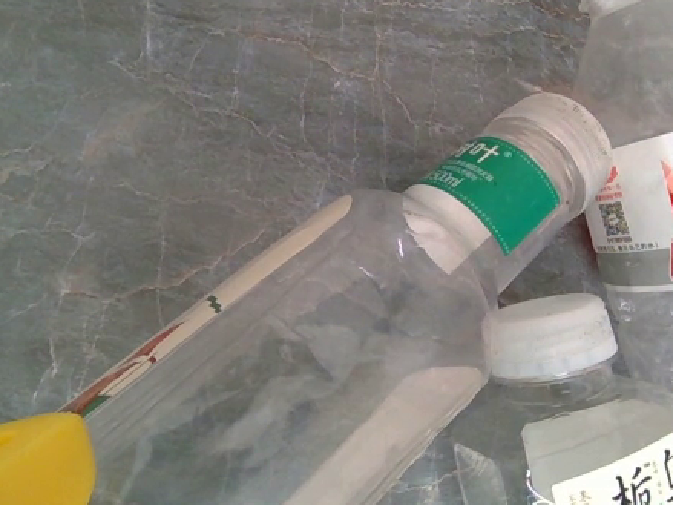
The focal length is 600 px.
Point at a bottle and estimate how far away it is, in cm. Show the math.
Position in the image: (264, 419)
Opposite edges: (256, 258), (412, 459)
Span in the image = sqrt((412 - 256)^2 + (459 - 258)^2) = 254 px
Actual span: about 6.0 cm
Depth = focal length * actual span / span in the image = 600 * 6.0 / 254 = 14.2 cm
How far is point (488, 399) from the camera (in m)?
0.21
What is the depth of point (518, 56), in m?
0.23
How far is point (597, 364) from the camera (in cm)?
18.0
